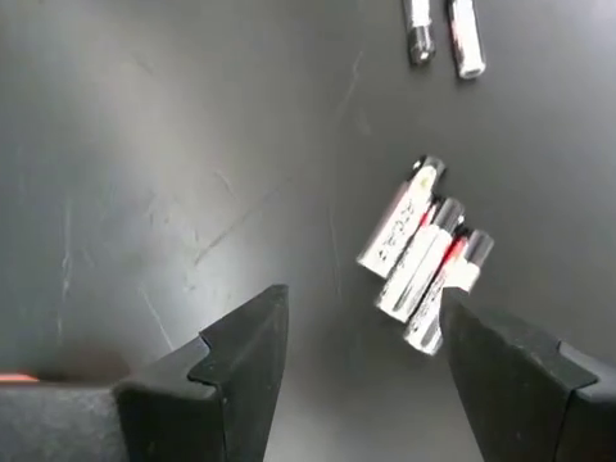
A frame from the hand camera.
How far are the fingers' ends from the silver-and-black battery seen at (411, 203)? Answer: 8.1 centimetres
